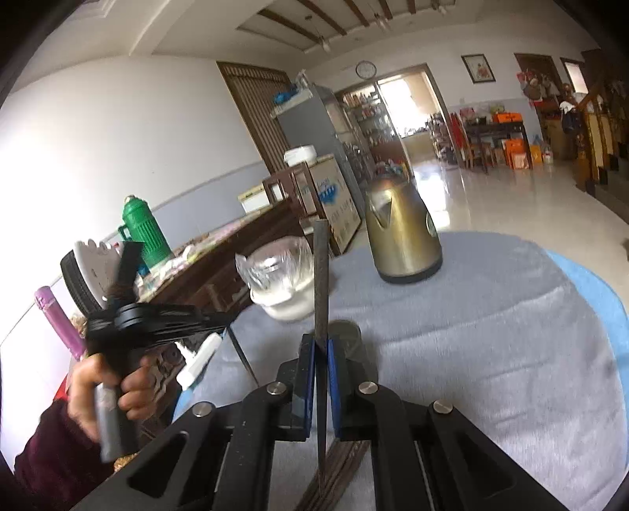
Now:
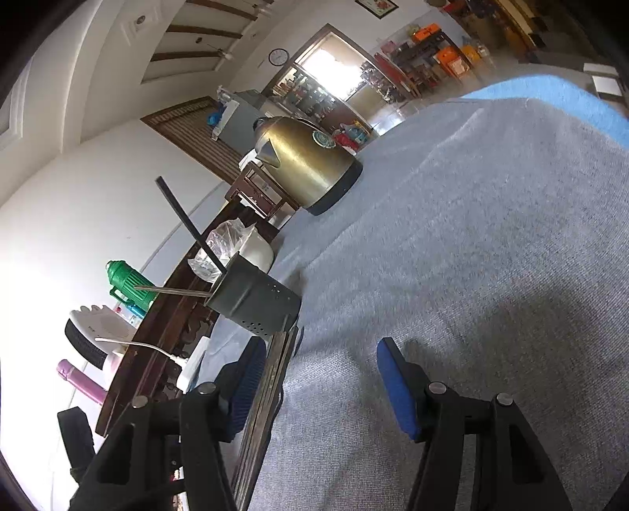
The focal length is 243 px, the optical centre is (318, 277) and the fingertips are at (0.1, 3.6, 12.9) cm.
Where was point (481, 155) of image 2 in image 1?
[550, 336]
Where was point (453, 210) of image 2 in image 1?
[521, 374]
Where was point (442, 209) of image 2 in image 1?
[515, 368]
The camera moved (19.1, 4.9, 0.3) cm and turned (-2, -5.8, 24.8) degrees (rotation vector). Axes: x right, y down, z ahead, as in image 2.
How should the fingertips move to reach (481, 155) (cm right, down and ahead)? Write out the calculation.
In image 1: (550, 336)
Lens distortion: too large to triangulate
Depth by eye ≈ 17.7 cm
Right of the camera ≈ 16.3 cm
Down from the camera ≈ -12.2 cm
From the fingertips = (right, down, depth) - fingertips = (16.3, -12.2, 17.7) - (0.1, 3.6, 12.9) = (16.2, -15.8, 4.8) cm
If I closed now, would that point be between the fingertips? no
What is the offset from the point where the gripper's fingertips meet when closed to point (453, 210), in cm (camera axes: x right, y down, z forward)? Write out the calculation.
In image 1: (521, 374)
Lens distortion: too large to triangulate
Depth by eye ≈ 17.8 cm
Right of the camera ≈ 11.5 cm
Down from the camera ≈ -5.7 cm
From the fingertips = (right, down, depth) - fingertips = (11.5, -5.7, 17.8) - (0.1, 3.6, 12.9) = (11.4, -9.3, 4.9) cm
If I closed now, would that point be between the fingertips? no
